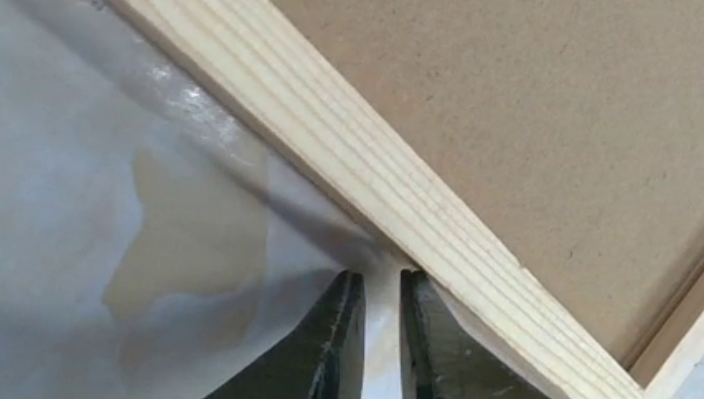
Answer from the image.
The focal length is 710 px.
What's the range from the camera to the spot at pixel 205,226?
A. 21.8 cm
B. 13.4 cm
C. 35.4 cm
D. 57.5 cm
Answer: B
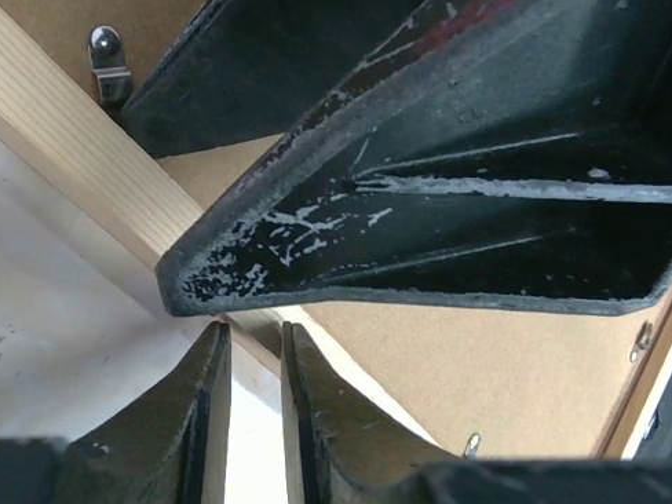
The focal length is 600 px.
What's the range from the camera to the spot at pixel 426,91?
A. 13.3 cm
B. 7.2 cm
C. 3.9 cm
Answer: B
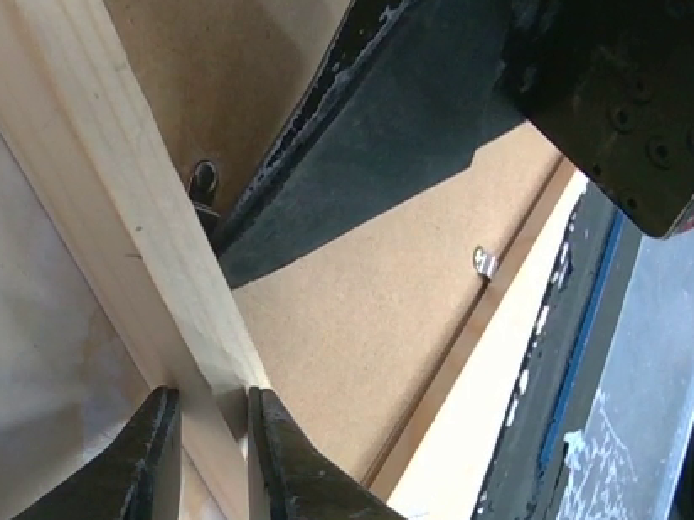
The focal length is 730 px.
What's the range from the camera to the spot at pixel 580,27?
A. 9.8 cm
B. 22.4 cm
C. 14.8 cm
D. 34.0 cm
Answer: C
